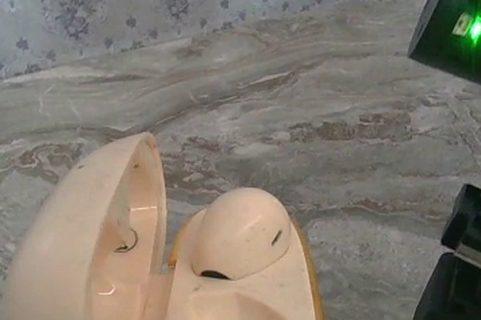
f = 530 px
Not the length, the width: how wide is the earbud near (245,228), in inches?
0.6 inches
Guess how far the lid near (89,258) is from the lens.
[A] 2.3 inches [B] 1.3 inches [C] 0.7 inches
[A]
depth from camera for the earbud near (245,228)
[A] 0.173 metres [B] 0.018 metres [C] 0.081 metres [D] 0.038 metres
[C]
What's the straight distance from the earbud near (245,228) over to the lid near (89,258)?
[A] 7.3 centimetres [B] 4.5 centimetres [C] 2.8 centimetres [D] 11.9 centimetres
[C]
